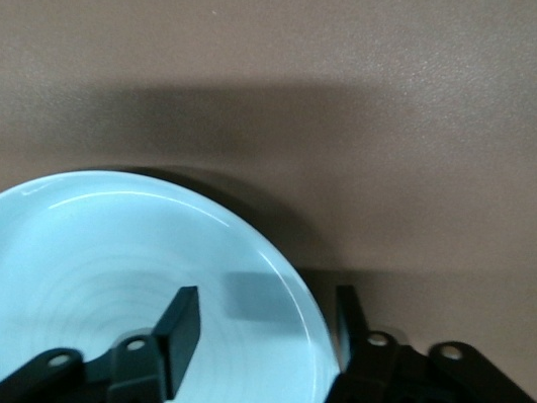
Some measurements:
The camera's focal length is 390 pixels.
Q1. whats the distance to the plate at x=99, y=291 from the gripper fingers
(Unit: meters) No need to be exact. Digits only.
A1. 0.07

